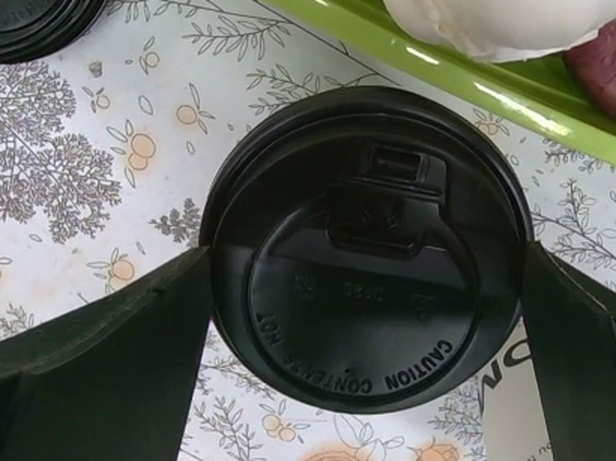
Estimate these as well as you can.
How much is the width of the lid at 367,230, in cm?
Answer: about 7.9 cm
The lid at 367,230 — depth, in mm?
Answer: about 137 mm
